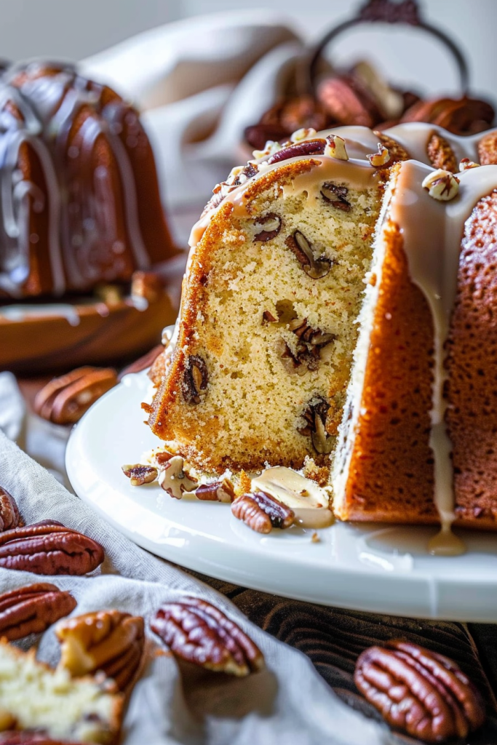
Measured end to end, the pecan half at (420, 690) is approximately 2.9 centimetres.
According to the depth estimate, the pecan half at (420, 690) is 24.3 centimetres from the camera.
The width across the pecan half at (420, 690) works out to 1.7 centimetres.
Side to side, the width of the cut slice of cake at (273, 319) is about 4.8 centimetres.
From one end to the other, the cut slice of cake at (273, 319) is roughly 9.3 centimetres.
